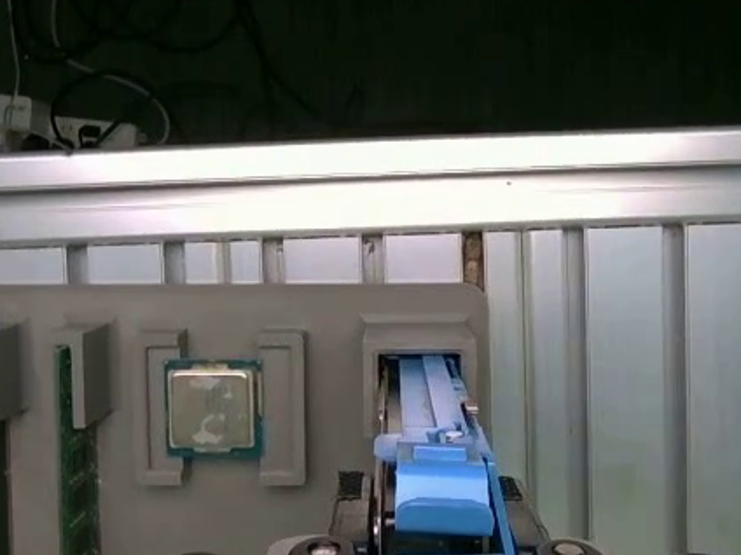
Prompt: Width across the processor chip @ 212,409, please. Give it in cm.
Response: About 3.6 cm across.

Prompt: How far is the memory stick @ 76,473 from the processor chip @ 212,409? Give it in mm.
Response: The distance is about 56 mm.

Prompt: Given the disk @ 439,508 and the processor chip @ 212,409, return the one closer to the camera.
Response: It's the disk.

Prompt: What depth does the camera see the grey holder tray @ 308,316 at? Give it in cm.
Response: I'd say 27.0 cm.

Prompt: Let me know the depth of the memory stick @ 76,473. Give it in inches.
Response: About 10.1 in from the camera.

